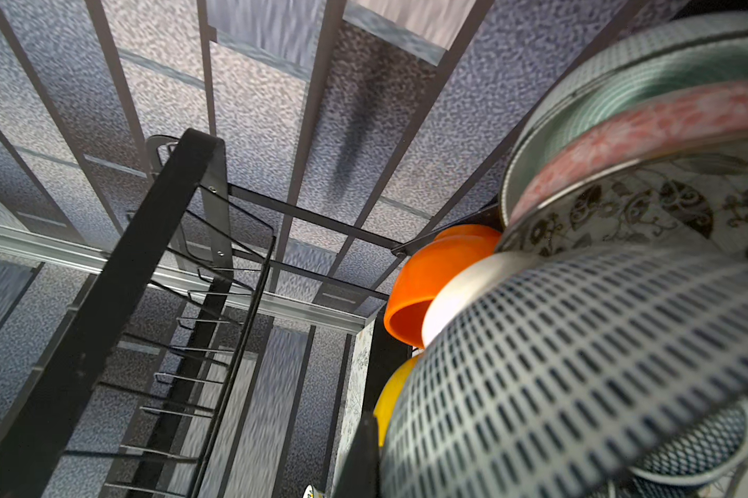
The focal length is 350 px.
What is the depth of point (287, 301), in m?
0.781
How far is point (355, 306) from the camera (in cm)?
76.5
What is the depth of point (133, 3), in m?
0.274
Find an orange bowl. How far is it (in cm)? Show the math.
Position in the image: (464, 244)
Edge pixels: (392, 335), (474, 224)
Apparent size = √((474 - 392)² + (335 - 224)²) = 138 px
True size ≈ 8.7 cm
Depth = focal length × true size / apparent size = 350 × 8.7 / 138 = 22.1 cm
